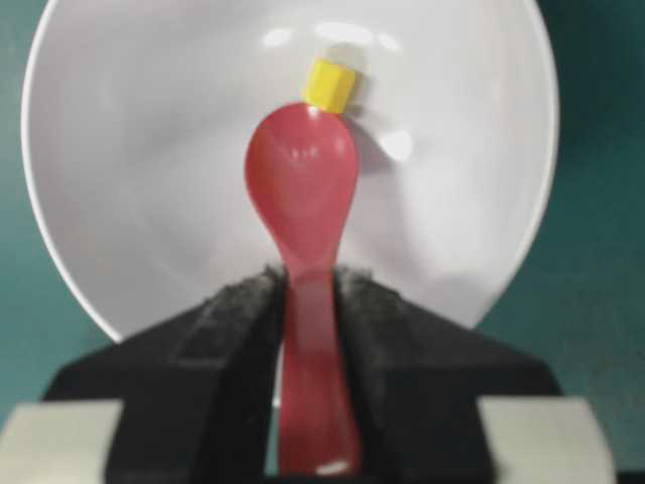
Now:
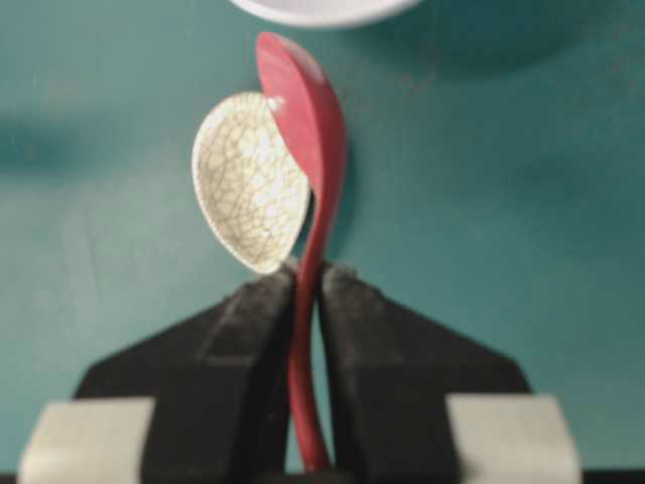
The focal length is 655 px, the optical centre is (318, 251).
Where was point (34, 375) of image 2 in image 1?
out of view
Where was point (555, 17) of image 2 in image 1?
[524, 336]
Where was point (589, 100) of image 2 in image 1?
hidden
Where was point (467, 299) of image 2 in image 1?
out of view
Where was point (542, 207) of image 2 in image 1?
out of view
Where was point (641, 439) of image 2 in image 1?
out of view
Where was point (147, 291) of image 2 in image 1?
out of view
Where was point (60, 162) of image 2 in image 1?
out of view
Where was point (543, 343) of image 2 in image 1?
out of view
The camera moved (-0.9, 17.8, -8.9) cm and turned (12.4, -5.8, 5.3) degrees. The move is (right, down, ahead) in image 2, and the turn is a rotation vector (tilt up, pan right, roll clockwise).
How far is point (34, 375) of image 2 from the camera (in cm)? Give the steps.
Match in image 1: out of view, so can't triangulate
Estimated depth ≈ 38.2 cm
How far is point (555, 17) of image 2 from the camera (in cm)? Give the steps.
Match in image 1: (524, 336)
Lens distortion: small
Without the rotation = (524, 336) rotated by (-12.4, 5.8, -5.3) degrees = (627, 468)
Disparity in y = 468 - 17 = 451 px
Pixels from centre = 468 - 251 = 217 px
Depth = (focal length * move down - pixels from centre * move ahead) / disparity = (655 * 17.8 - 217 * (-8.9)) / 451 = (11659 - (-1931.3)) / 451 = 13590.3 / 451 = 30.1 cm
